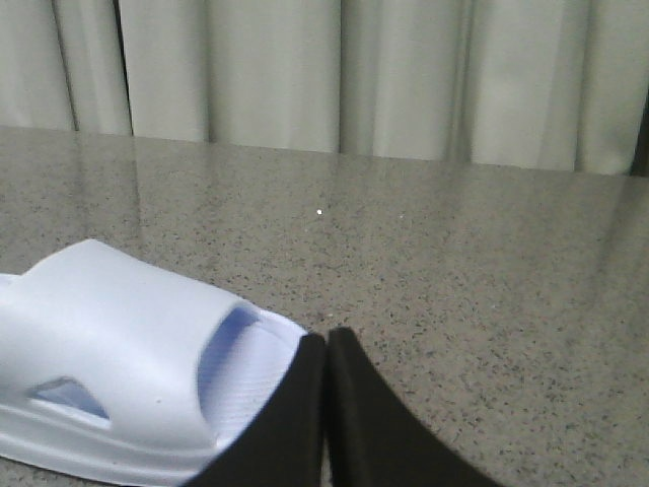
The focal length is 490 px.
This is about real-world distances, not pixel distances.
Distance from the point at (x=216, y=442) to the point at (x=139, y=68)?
Taking depth into account, the point at (x=139, y=68) and the point at (x=216, y=442) are 21.0 in apart.
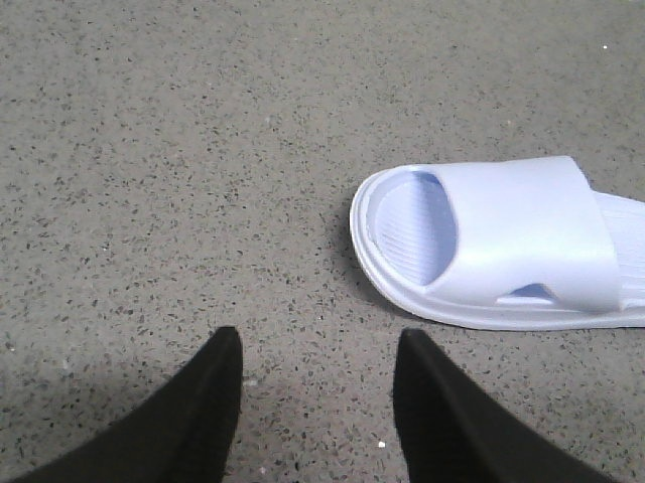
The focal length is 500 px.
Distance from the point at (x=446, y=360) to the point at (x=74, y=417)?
Taking depth into account, the point at (x=74, y=417) and the point at (x=446, y=360) are 6.5 in apart.
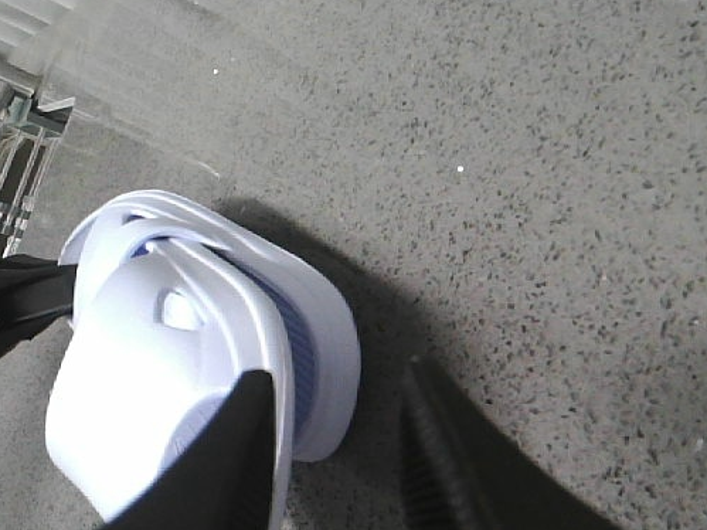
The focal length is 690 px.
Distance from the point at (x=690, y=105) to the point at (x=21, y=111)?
Taking depth into account, the point at (x=21, y=111) and the point at (x=690, y=105) are 43.4 in apart.
